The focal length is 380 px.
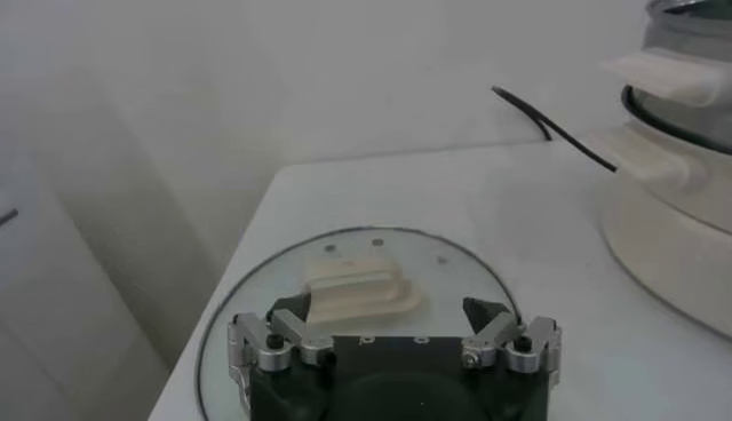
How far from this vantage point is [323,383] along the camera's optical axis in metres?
0.138

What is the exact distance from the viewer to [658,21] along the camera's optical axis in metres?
0.285

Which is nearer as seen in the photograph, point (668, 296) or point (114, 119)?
point (668, 296)

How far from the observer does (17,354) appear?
0.460 metres

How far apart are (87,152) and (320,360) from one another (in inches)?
27.79

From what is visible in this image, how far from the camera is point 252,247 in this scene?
0.452m

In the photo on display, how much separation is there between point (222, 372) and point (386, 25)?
0.477 metres

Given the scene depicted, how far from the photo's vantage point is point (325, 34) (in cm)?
53.9

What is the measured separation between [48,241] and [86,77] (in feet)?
0.845

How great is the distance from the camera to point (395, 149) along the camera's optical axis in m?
0.632

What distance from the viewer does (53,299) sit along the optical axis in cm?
51.5

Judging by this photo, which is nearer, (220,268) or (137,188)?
(137,188)

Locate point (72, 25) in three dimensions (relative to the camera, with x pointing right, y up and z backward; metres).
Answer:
(-0.427, 0.269, -0.538)

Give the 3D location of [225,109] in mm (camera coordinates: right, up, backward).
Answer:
(-228, 165, -601)

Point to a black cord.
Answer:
[546,120]

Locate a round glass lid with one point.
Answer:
(343,247)

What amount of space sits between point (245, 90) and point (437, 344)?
21.19 inches

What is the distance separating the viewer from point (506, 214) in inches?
18.04

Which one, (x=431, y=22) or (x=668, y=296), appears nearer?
(x=668, y=296)
